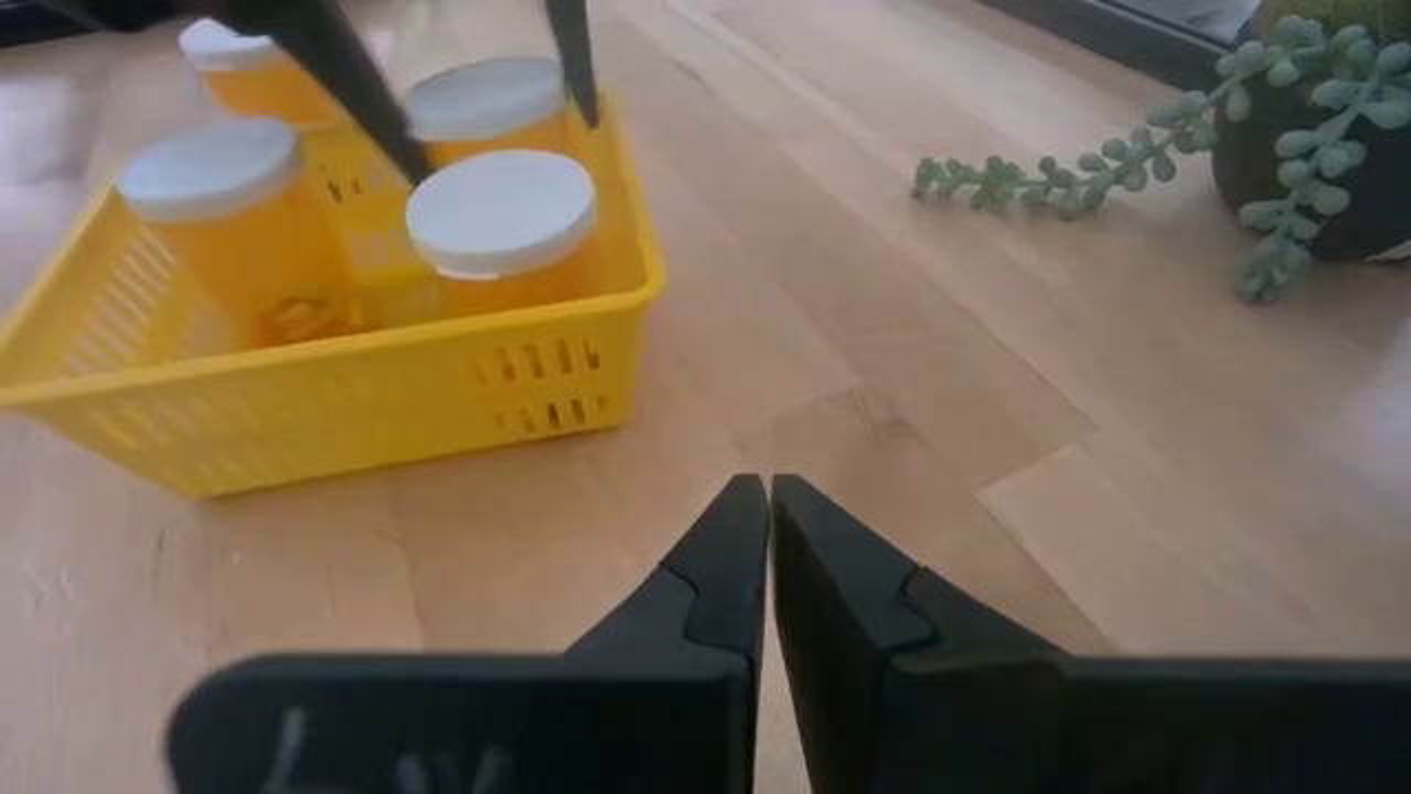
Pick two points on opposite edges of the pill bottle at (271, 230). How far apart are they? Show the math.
Real size ≈ 4.4 cm
Edge pixels: (181, 268), (323, 209)
Size in the image = √((323 - 181)² + (268 - 209)²) = 154 px
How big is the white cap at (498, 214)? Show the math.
Real size ≈ 4.5 cm
Edge pixels: (412, 236), (593, 190)
Size in the image = √((593 - 412)² + (236 - 190)²) = 187 px
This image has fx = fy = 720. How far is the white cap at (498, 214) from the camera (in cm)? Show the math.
Distance = focal length × real size / size in the image = 720 × 4.5 / 187 = 17.3 cm
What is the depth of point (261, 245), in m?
0.202
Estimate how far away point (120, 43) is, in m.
0.445
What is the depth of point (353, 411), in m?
0.184
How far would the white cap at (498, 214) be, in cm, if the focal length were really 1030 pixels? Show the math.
Distance = focal length × real size / size in the image = 1030 × 4.5 / 187 = 24.8 cm
